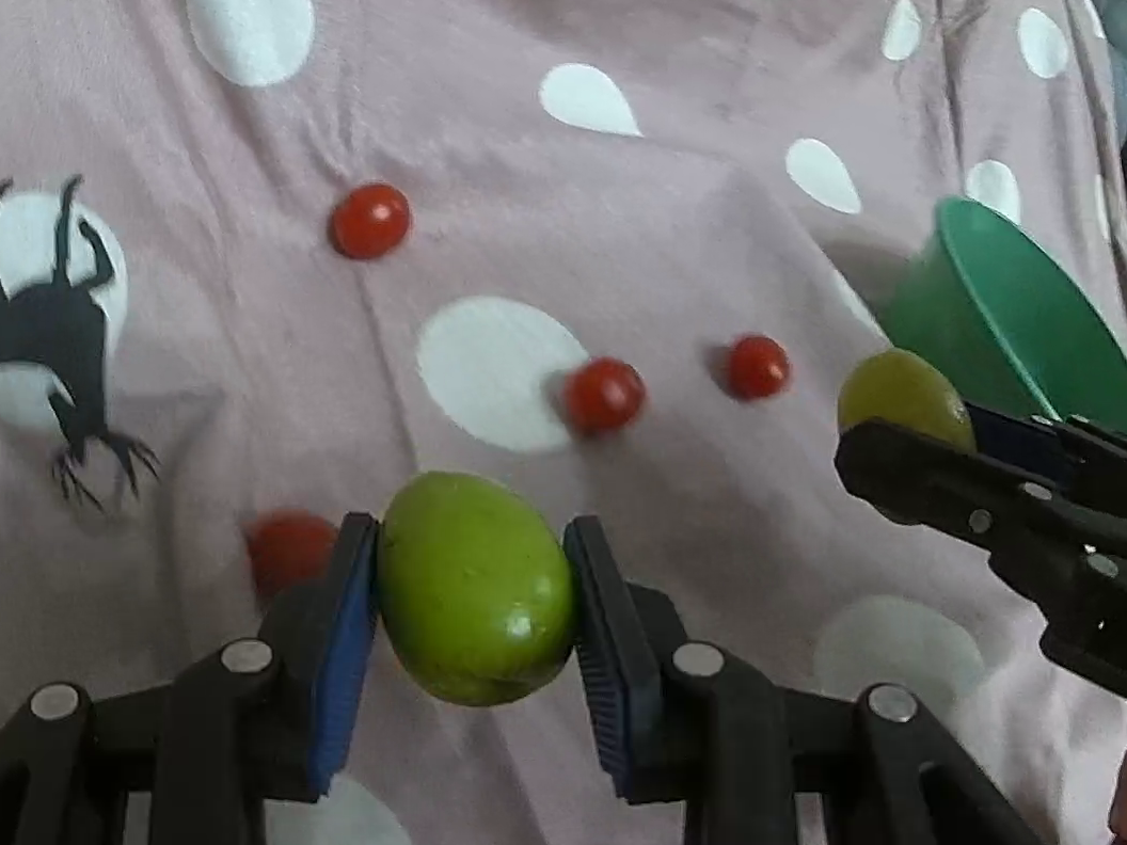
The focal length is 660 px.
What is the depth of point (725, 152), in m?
0.392
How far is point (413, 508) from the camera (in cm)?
10.7
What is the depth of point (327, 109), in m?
0.254
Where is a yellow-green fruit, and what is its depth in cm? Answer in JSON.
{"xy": [476, 585], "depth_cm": 9.4}
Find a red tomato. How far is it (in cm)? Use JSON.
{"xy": [369, 223], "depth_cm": 25.2}
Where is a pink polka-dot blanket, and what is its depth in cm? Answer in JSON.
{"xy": [66, 2], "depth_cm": 18.1}
